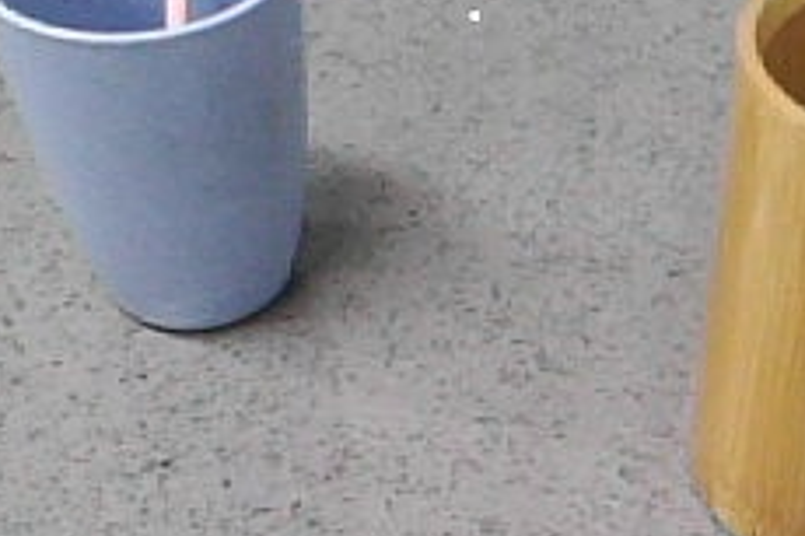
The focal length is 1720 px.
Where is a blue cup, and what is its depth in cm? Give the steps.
Position in the image: (169, 127)
Edge pixels: (20, 106), (304, 94)
Apparent size = √((304 − 20)² + (106 − 94)²) = 284 px
Real size ≈ 6.9 cm
Depth = focal length × real size ÷ apparent size = 1720 × 6.9 ÷ 284 = 41.8 cm
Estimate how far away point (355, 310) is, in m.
0.493
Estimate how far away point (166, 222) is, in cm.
44.4
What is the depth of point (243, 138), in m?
0.433
